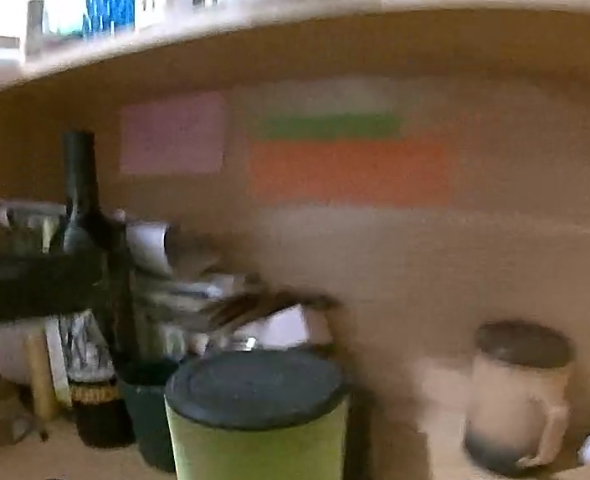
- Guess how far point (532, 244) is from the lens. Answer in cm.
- I'd estimate 44 centimeters.
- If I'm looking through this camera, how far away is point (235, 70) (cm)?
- It's roughly 45 centimeters from the lens.
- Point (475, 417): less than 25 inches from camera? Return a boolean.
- true
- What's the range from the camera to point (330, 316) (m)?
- About 0.54 meters from the camera.
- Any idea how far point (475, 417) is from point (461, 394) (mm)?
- Best guess: 76 millimeters.
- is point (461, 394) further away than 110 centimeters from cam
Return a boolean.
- false
